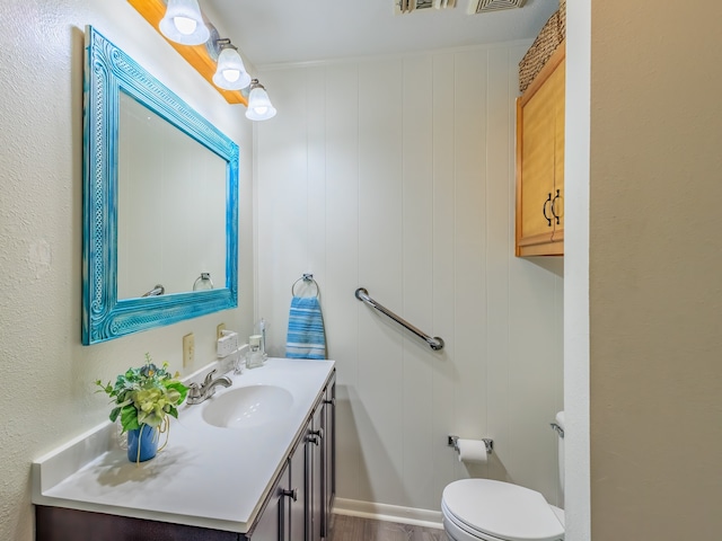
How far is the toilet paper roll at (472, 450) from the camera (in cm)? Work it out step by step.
Opposite edges: (458, 450), (487, 450)
Actual span ≈ 14.4 cm
Apparent span = 487 - 458 = 29 px
Focal length ≈ 300 px
Distance from the camera = focal length · actual span / apparent span = 300 · 14.4 / 29 = 149.0 cm
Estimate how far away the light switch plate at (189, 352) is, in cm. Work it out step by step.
Opposite edges: (188, 333), (188, 367)
Actual span ≈ 13.3 cm
Apparent span = 367 - 333 = 34 px
Distance from the camera = focal length · actual span / apparent span = 300 · 13.3 / 34 = 117.4 cm
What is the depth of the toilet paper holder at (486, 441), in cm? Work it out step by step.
Opposite edges: (447, 442), (493, 446)
Actual span ≈ 23.9 cm
Apparent span = √((493 - 447)² + (446 - 442)²) = 46 px
Distance from the camera = focal length · actual span / apparent span = 300 · 23.9 / 46 = 155.9 cm
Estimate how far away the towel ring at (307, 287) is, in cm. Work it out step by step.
Opposite edges: (291, 288), (320, 288)
Actual span ≈ 15.9 cm
Apparent span = 320 - 291 = 29 px
Distance from the camera = focal length · actual span / apparent span = 300 · 15.9 / 29 = 164.5 cm
